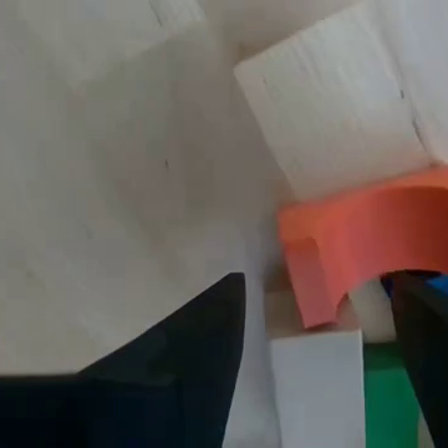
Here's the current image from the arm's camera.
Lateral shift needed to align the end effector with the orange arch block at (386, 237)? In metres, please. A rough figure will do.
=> Maybe 0.02 metres right.
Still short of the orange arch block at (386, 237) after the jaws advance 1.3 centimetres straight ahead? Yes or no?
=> Yes.
